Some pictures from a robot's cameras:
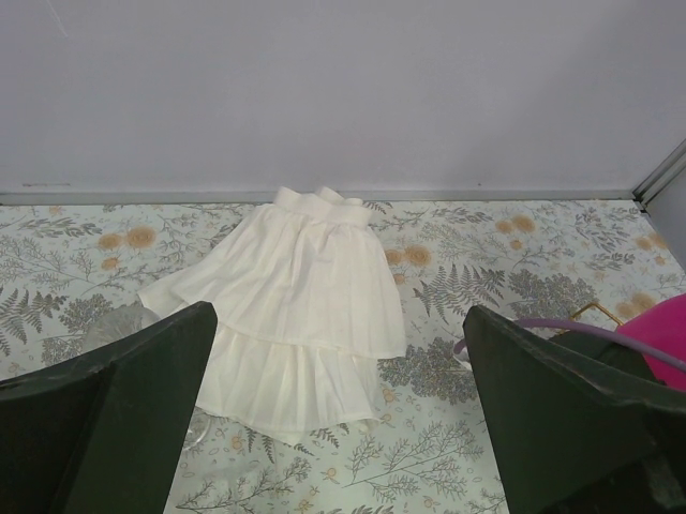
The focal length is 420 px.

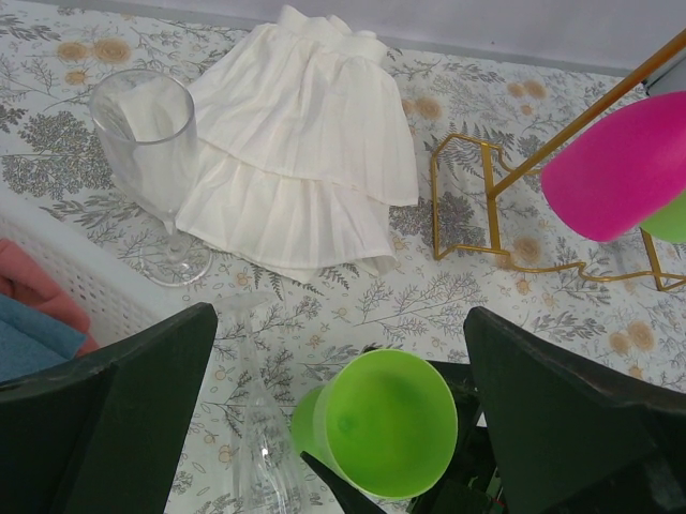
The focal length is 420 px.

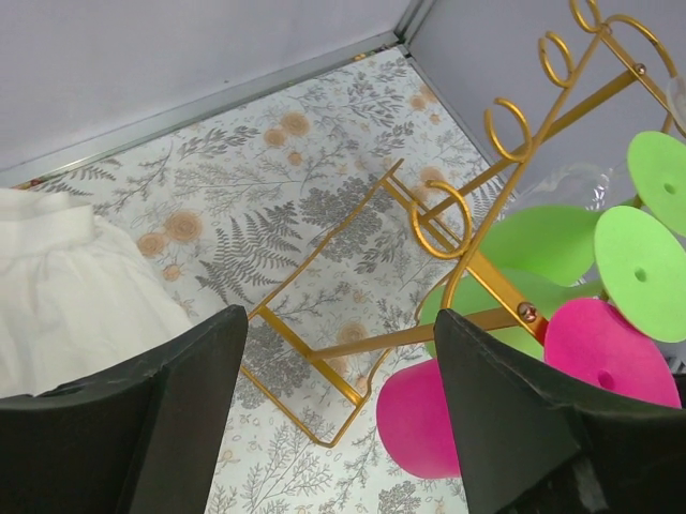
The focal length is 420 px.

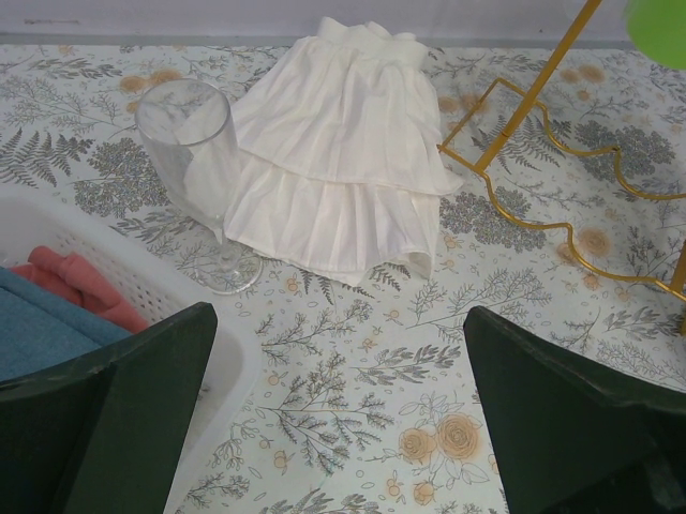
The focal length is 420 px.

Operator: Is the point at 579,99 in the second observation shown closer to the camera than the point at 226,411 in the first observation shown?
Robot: No
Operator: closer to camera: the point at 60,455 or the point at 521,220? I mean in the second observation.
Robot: The point at 60,455
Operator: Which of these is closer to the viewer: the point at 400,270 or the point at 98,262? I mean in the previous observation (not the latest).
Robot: The point at 98,262
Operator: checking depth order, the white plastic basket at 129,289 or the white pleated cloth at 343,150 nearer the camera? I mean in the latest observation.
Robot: The white plastic basket
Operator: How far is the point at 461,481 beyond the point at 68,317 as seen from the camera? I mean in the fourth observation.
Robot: 7.2 cm
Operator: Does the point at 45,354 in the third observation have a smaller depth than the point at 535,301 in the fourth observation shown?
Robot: Yes
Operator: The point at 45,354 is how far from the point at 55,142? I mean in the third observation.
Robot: 24.7 cm
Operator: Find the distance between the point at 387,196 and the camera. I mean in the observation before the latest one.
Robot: 59.4 cm
